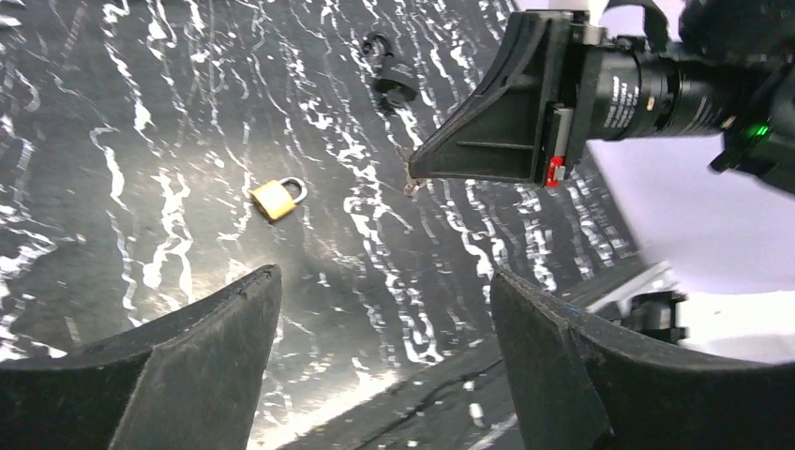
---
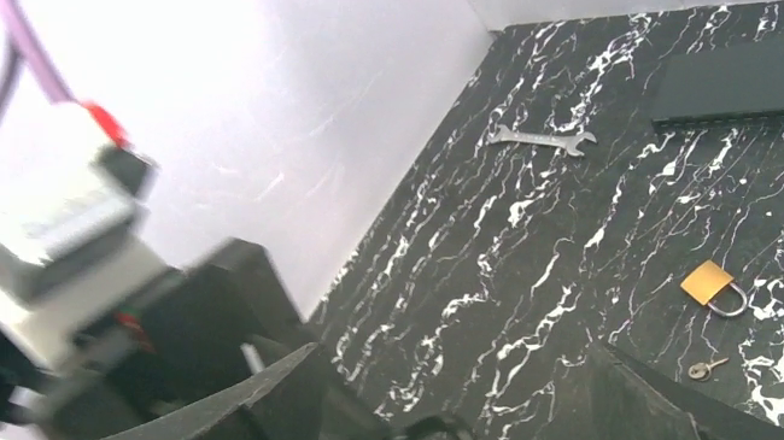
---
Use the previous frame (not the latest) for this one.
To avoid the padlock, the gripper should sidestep right.
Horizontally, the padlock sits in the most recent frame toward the right.
